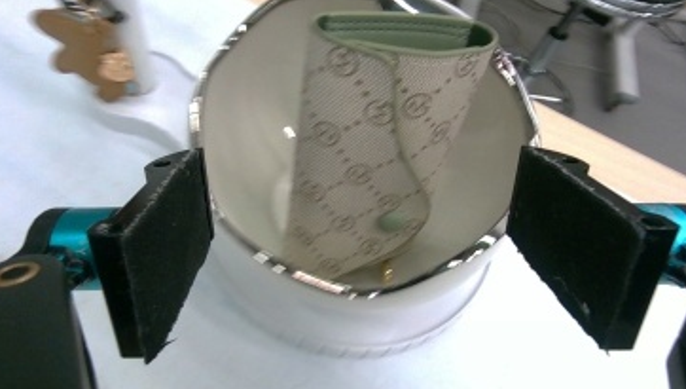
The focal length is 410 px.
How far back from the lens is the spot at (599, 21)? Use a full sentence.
The distance between the camera and the spot at (599, 21) comes out to 1.806 metres.

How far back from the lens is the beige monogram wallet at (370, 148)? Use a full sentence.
The distance between the camera and the beige monogram wallet at (370, 148) comes out to 0.130 metres.

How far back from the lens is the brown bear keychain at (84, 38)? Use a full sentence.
The distance between the camera and the brown bear keychain at (84, 38) comes out to 0.192 metres.

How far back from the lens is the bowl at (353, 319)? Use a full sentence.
The distance between the camera and the bowl at (353, 319) comes out to 0.193 metres.

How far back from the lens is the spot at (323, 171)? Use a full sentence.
The distance between the camera and the spot at (323, 171) comes out to 0.138 metres.

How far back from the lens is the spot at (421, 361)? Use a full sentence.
The distance between the camera and the spot at (421, 361) comes out to 0.202 metres.

